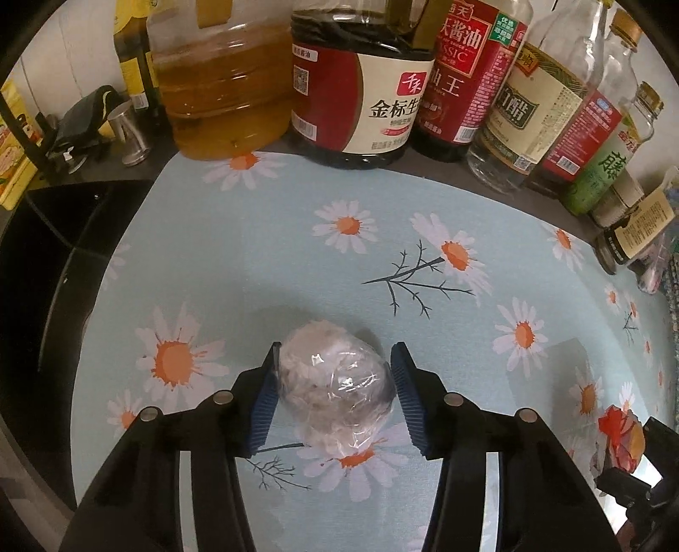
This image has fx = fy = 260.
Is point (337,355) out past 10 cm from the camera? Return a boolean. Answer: False
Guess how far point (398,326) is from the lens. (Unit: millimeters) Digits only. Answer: 141
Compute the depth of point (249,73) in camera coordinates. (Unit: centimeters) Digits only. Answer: 12.9
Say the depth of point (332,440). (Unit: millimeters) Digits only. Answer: 82
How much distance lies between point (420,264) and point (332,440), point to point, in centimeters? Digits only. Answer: 11.5
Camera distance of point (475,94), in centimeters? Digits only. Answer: 13.5
